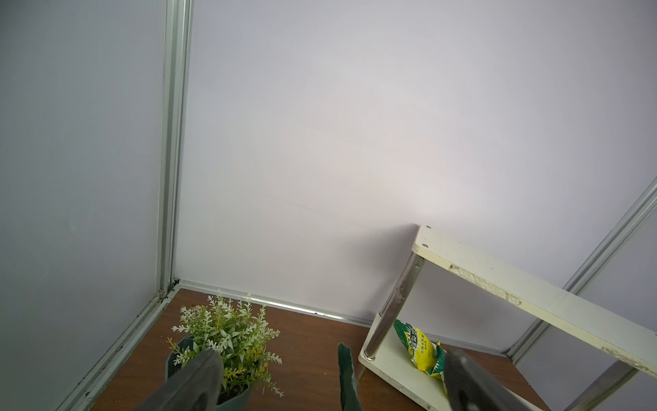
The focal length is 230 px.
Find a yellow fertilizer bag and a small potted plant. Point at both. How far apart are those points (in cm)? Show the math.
Yellow fertilizer bag: pixel (427, 356), depth ≈ 54.9 cm
Small potted plant: pixel (222, 328), depth ≈ 33.9 cm
Difference in the image plane ≈ 42.0 cm
Depth difference = 54.9 − 33.9 = 21.0 cm
Distance = √(difference in the image plane² + depth difference²) = √(42.0² + 21.0²) = 47.0 cm
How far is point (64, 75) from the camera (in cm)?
26.7
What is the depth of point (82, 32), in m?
0.28
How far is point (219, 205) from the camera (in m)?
0.57
